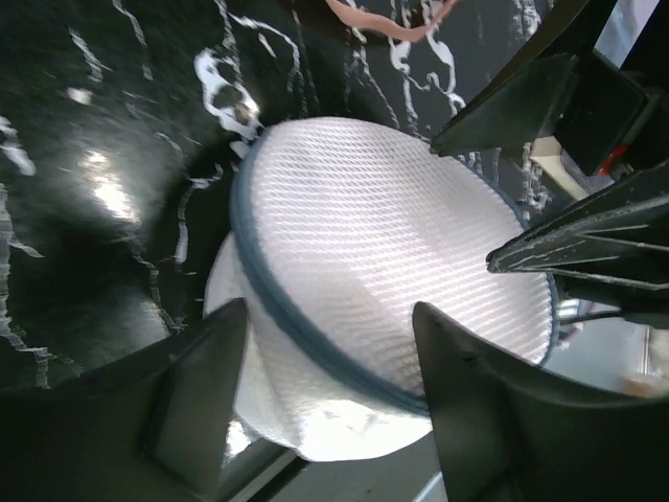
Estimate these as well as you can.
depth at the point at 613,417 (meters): 0.05
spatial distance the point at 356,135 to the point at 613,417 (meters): 0.18
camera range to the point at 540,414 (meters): 0.06
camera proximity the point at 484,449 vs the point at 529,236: point at 484,449
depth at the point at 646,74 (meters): 0.19
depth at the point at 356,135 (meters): 0.21
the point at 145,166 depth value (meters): 0.18
